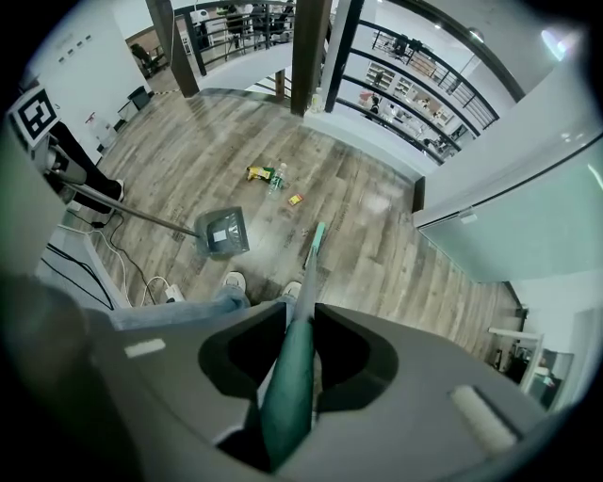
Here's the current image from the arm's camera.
(1) How far does the camera sit from the dustpan at <223, 232>?
Solution: Approx. 71.6 cm
(2) Need depth of the point at <393, 118> from the camera.
Solution: Approx. 245.6 cm
(3) Is the point at <344, 275> nearer to the camera than the point at <385, 146>, or the other way round?
Solution: The point at <344, 275>
(4) Can you tell how far the point at <232, 154> is from the camera?
Solution: Approx. 82.8 cm
(5) How far does the camera sit from the point at <223, 144>?
Solution: Approx. 84.2 cm
